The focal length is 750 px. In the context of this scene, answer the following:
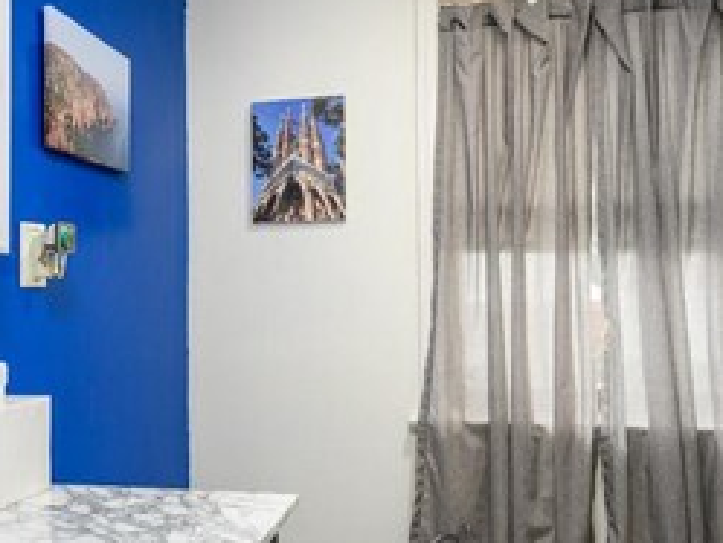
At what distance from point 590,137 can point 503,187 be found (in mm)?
274

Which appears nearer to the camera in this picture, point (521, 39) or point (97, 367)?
point (97, 367)

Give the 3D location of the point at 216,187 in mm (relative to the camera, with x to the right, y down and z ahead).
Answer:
(-491, -270, 2447)

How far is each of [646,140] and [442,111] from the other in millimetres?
574

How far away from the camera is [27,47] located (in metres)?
1.58

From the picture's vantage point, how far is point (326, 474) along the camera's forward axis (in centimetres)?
235

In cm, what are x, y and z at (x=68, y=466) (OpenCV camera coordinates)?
(-68, 45, 166)

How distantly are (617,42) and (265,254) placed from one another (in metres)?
1.20

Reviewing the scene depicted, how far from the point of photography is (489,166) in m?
2.26

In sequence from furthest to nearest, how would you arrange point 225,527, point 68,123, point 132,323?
point 132,323
point 68,123
point 225,527

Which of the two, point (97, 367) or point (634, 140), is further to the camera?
point (634, 140)

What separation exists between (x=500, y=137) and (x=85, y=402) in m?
1.38

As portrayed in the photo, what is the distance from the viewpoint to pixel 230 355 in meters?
2.42

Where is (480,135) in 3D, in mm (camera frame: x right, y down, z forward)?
(336, -397, 2281)

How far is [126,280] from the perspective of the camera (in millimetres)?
2015

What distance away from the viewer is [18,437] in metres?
1.23

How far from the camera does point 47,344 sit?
1.62 m

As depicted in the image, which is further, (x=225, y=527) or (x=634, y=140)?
(x=634, y=140)

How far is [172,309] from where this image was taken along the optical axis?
2323mm

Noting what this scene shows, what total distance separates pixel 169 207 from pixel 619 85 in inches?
53.9

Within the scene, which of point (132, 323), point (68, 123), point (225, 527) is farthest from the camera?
point (132, 323)

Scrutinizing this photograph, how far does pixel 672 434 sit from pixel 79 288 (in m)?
1.62

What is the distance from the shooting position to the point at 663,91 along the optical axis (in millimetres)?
2203
